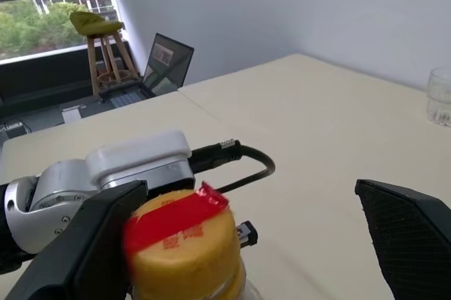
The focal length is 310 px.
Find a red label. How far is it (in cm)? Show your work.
Position in the image: (183, 215)
Edge pixels: (124, 247), (225, 198)
Size in pixels = √((225 - 124)² + (247 - 198)²) = 112 px
Actual size ≈ 2.9 cm
Depth = focal length · actual size / size in pixels = 310 · 2.9 / 112 = 8.0 cm
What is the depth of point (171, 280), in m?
0.07
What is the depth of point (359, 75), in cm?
70.1
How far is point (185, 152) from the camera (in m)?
0.15
